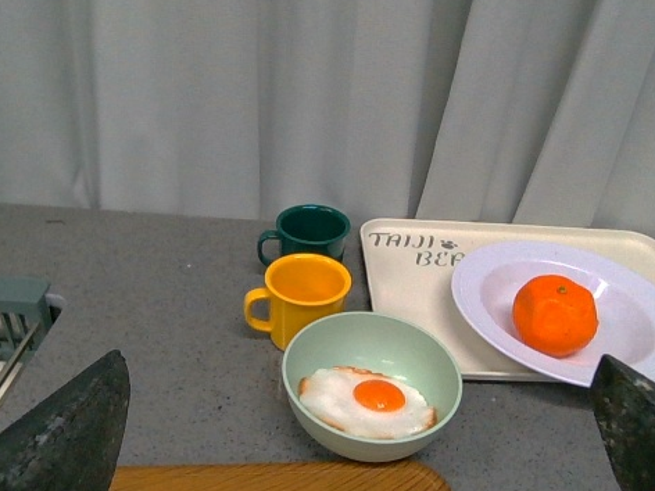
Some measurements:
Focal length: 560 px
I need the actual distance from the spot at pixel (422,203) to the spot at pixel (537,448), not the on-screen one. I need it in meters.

0.338 meters

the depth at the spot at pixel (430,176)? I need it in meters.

0.674 meters

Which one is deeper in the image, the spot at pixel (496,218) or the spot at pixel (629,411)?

the spot at pixel (496,218)

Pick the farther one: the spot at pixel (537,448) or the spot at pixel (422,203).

the spot at pixel (422,203)

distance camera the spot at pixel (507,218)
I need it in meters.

0.721 meters

